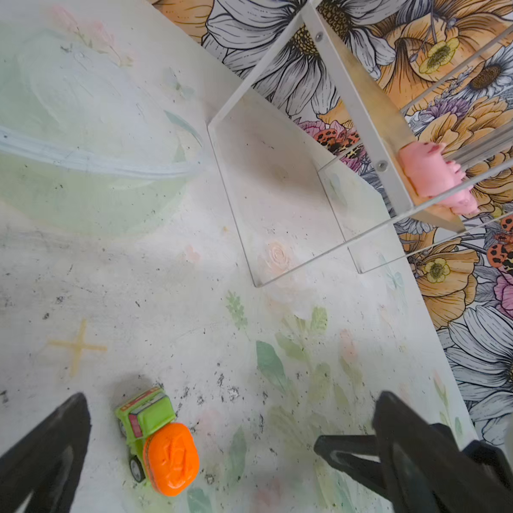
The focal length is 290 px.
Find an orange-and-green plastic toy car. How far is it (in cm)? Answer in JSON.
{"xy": [160, 439], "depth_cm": 15.4}
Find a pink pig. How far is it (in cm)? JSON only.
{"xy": [433, 175], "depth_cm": 22.2}
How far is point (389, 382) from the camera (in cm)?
42.8
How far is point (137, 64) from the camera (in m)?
0.322
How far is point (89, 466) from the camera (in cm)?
15.7
